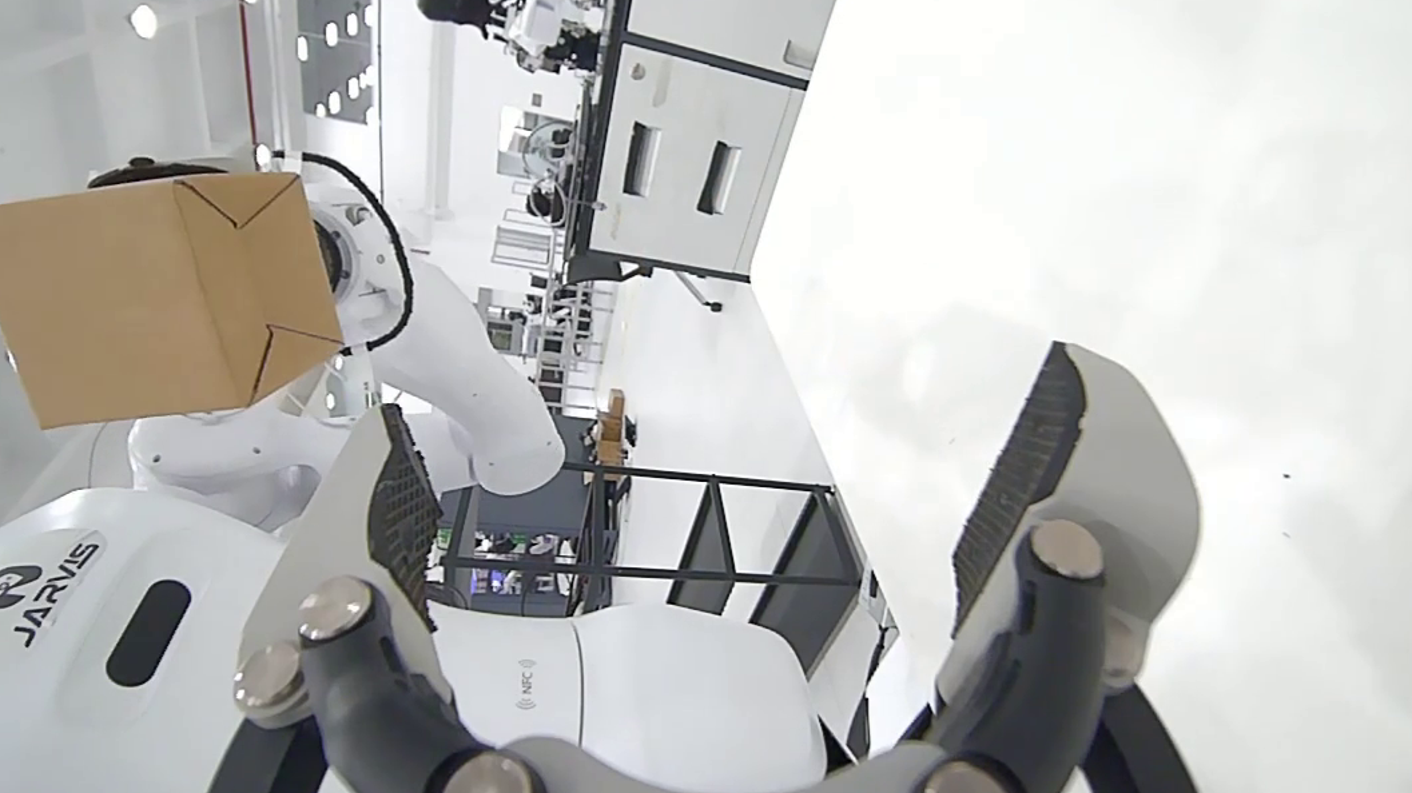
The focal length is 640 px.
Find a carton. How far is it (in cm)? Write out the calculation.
Position in the image: (155, 299)
Endpoints: (139, 184), (170, 415)
Span in pixels = √((170 − 139)² + (415 − 184)²) = 233 px
True span ≈ 8.1 cm
Distance = focal length × true span ÷ span in pixels = 640 × 8.1 ÷ 233 = 22.2 cm
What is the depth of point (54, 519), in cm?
36.8
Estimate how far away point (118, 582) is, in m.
0.356
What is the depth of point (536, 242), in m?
6.199
